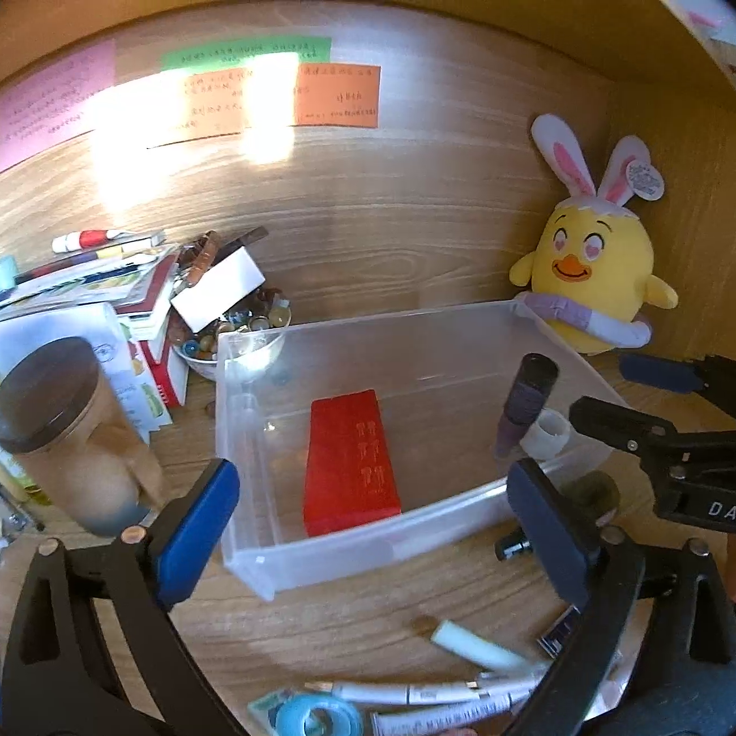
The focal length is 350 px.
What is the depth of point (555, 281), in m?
0.327
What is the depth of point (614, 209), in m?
0.280
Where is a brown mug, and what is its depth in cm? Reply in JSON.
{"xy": [82, 438], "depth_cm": 13.0}
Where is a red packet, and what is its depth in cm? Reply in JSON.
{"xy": [350, 484], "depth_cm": 19.9}
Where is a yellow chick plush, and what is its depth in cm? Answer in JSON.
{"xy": [589, 269], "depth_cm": 29.4}
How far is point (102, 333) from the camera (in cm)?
16.7
